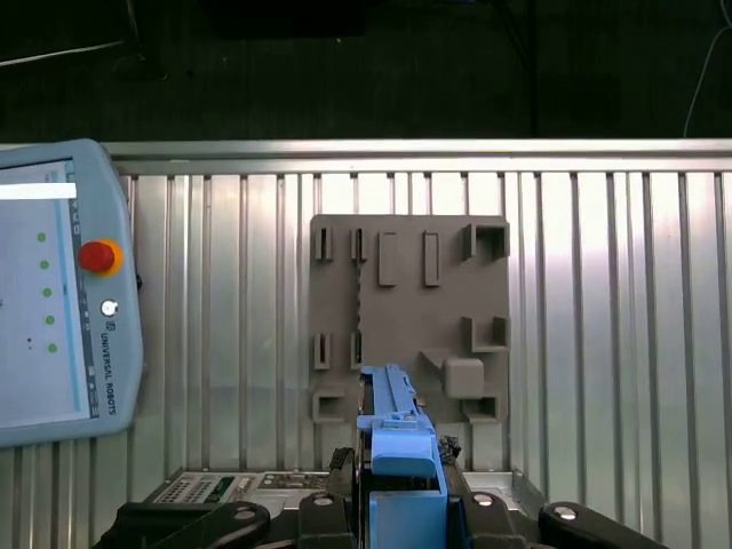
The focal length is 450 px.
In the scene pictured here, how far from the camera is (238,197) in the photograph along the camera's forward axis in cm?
48.5

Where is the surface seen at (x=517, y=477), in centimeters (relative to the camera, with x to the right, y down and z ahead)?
(15.3, 20.0, 45.4)

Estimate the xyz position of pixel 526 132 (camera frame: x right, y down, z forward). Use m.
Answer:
(0.469, -0.431, 1.315)

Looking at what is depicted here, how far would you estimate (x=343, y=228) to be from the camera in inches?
18.66

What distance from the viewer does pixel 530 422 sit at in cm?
47.7

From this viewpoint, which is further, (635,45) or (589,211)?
(635,45)

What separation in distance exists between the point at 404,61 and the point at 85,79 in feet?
3.09

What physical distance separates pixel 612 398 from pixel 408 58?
3.785 feet

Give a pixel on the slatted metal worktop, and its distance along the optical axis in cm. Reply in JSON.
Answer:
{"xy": [618, 321], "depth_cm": 48.1}

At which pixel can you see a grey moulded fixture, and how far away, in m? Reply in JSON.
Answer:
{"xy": [407, 297], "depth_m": 0.471}

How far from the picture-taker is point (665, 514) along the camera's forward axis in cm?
47.3

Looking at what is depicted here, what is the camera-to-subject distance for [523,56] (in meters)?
1.26

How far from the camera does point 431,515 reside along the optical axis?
11.8 centimetres

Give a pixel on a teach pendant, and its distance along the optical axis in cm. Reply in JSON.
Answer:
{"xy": [57, 297], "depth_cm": 44.5}

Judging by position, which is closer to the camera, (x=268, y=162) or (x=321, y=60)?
(x=268, y=162)

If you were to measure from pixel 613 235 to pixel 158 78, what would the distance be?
133.1 centimetres

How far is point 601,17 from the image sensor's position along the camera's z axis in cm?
133.1

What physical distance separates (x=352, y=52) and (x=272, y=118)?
306 millimetres

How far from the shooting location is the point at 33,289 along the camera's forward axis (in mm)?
448

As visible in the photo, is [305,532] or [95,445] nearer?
[305,532]
